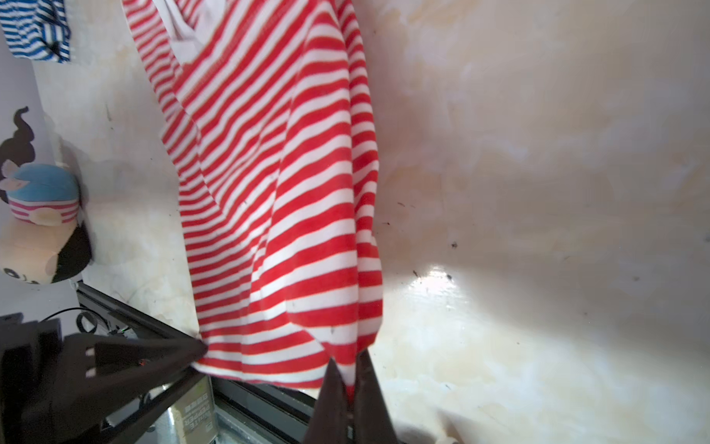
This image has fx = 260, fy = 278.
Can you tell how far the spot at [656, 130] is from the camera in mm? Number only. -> 87
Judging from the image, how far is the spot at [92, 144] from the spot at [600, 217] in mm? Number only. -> 527
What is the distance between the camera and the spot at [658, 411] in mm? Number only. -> 102
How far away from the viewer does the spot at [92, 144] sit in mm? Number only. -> 347
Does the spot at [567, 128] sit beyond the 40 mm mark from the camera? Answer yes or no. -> yes
